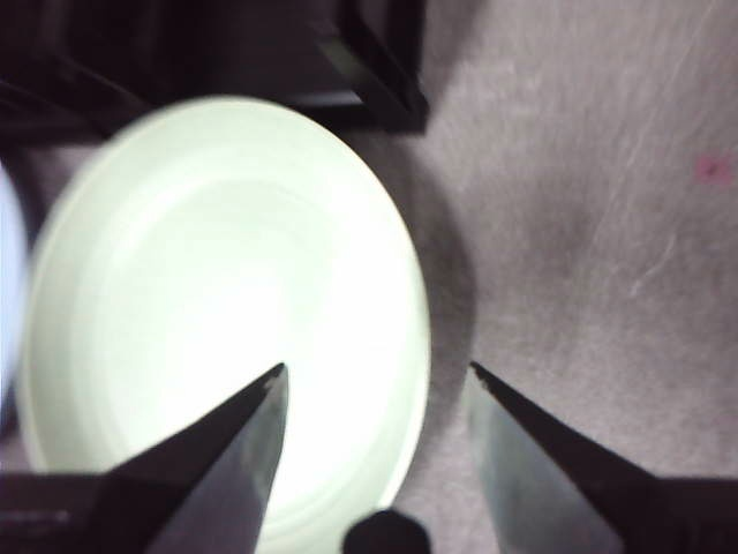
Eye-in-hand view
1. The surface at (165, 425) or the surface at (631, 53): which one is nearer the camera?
The surface at (631, 53)
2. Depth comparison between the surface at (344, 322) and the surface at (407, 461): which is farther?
The surface at (344, 322)
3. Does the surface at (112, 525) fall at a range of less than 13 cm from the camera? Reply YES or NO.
YES
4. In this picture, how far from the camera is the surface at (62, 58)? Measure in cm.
~18.8 cm
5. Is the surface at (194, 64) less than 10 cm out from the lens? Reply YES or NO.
NO
